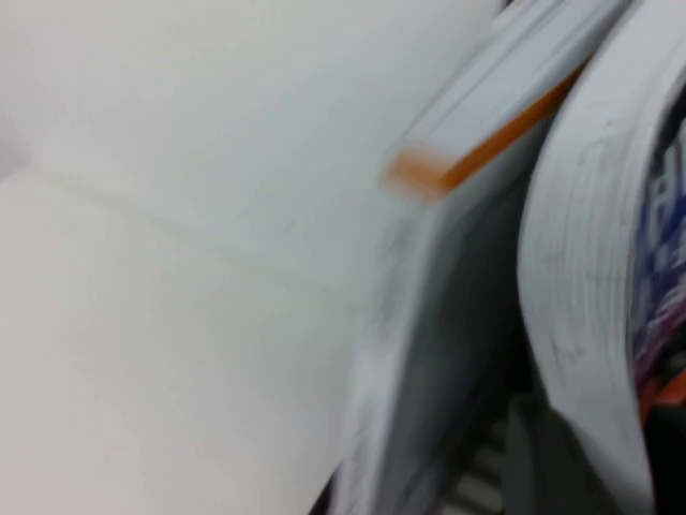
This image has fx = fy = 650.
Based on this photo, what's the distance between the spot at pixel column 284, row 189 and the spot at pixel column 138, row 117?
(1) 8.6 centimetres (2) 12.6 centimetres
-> 2
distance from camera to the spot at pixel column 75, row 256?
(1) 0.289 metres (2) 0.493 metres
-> 2
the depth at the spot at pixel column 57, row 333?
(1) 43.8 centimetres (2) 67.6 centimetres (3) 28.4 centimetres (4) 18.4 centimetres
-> 1
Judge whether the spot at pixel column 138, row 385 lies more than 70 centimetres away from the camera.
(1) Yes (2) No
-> 2
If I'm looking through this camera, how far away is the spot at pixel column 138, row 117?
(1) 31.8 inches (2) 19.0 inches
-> 2
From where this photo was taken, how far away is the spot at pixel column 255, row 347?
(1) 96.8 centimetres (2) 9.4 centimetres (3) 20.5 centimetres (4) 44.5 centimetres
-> 4
